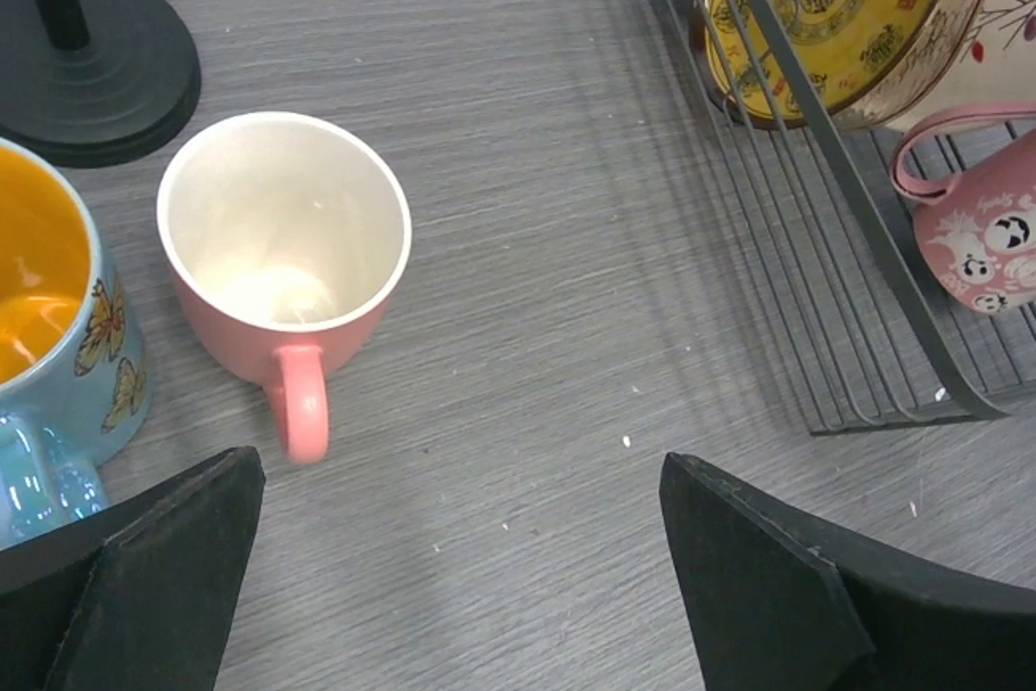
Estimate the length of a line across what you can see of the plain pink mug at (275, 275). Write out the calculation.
Actual span ≈ 7.4 cm
Opposite edges: (157, 226), (377, 319)
Span in the image = sqrt((377 - 157)^2 + (319 - 226)^2) = 239 px
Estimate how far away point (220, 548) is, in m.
0.125
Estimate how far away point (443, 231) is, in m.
0.362
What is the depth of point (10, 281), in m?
0.268
